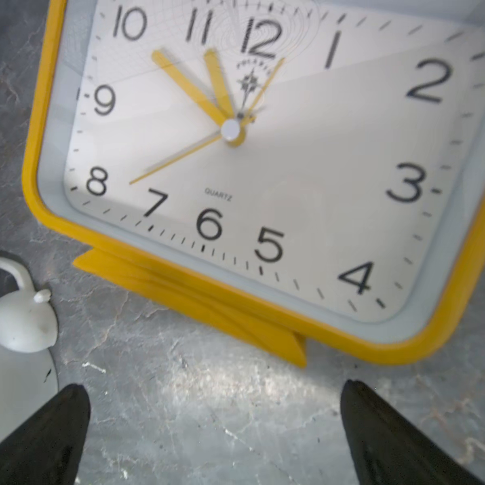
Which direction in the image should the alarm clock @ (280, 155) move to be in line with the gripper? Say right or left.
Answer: Left.
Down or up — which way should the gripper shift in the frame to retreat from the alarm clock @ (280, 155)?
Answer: Down.
